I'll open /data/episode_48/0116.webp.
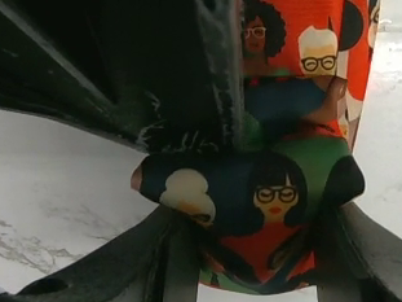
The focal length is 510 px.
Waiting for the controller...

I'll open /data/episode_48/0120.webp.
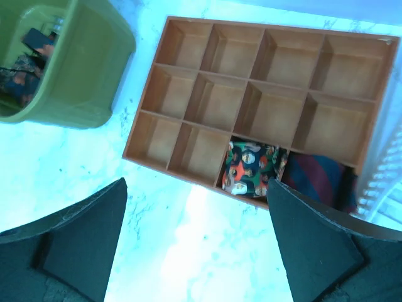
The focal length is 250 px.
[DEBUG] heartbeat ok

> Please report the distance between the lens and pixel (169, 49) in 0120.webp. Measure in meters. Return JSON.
{"estimate_m": 0.441}
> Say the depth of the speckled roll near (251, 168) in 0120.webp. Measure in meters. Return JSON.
{"estimate_m": 0.314}
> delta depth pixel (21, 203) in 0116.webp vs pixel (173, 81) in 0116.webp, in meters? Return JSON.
{"estimate_m": 0.095}
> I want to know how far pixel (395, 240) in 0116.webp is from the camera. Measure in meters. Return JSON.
{"estimate_m": 0.092}
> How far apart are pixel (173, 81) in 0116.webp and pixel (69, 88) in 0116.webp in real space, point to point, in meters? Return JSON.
{"estimate_m": 0.020}
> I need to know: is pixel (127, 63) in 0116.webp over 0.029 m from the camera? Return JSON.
{"estimate": true}
